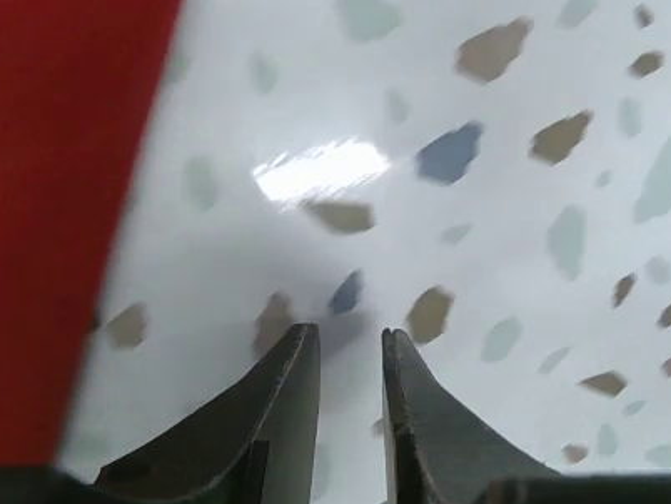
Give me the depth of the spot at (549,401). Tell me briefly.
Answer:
It's about 0.190 meters away.
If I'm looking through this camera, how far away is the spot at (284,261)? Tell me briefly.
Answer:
Depth: 0.150 meters.
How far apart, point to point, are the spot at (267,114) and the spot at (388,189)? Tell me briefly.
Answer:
Roughly 0.033 meters in a straight line.
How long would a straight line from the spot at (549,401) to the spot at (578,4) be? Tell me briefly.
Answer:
Somewhere around 0.112 meters.
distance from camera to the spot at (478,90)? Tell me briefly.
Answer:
I'd estimate 0.152 meters.
